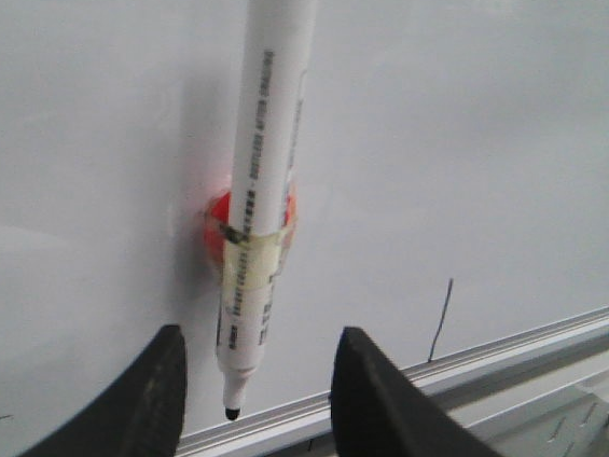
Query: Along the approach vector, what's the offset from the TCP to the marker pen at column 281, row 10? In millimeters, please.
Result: Around 23 millimeters
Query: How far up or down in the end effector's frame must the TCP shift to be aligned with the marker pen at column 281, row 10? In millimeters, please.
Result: Up 72 millimeters
